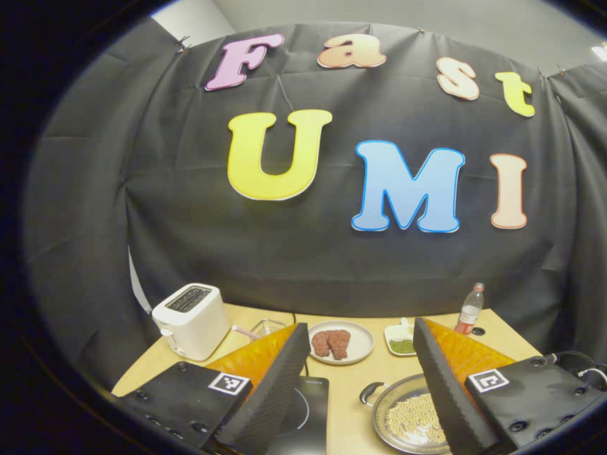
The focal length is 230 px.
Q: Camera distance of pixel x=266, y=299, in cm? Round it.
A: 82 cm.
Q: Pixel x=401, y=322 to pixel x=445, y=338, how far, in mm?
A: 701 mm.
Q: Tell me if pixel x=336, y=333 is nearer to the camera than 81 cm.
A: Yes.
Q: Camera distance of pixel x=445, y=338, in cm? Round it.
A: 10 cm.
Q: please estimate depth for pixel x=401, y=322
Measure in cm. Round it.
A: 68 cm.
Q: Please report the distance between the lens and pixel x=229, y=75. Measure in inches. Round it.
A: 27 in.
